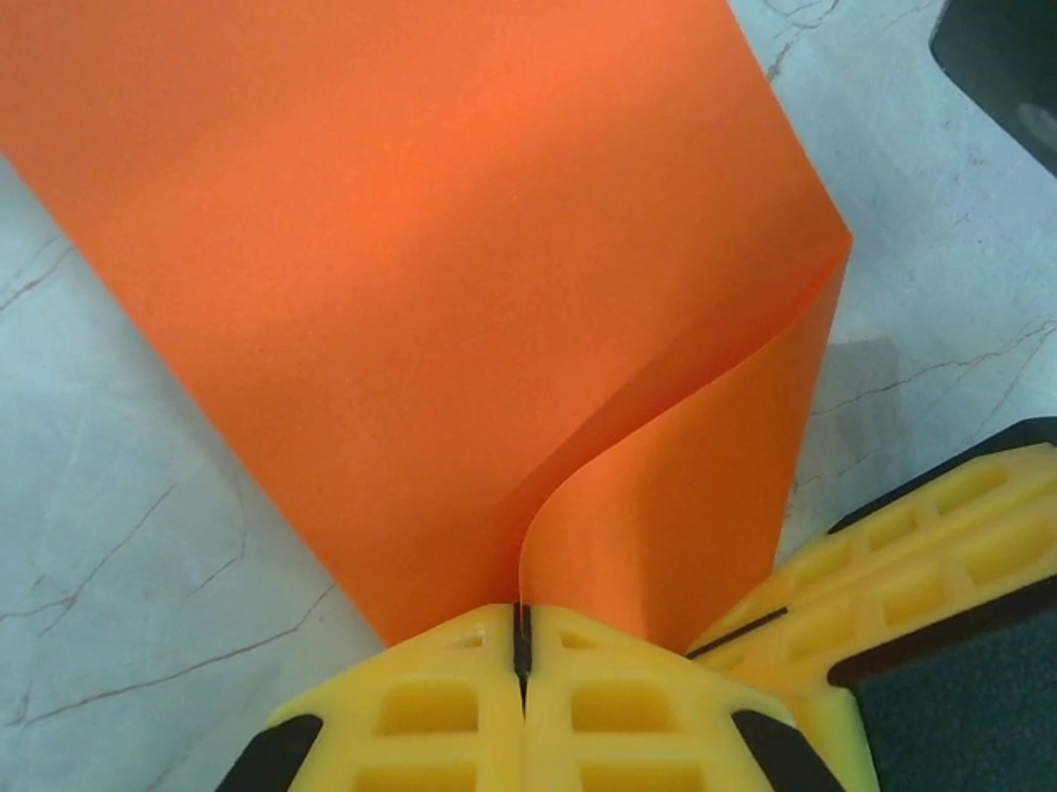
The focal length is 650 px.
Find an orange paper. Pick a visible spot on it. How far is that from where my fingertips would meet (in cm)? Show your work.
Where the fingertips would meet: at (524, 643), depth: about 9.3 cm
Orange paper: at (483, 264), depth: about 8.9 cm
Forward = object depth - fingertip depth = 8.9 - 9.3 = -0.4 cm
Right of the fingertips: about -0.6 cm
Down from the fingertips: about -5.4 cm
Total distance = sqrt(forward^2 + right^2 + down^2) = sqrt((-0.4)^2 + (-0.6)^2 + (-5.4)^2) = 5.4 cm
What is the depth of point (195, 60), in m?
0.075
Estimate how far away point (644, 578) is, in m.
0.101
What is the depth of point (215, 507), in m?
0.080
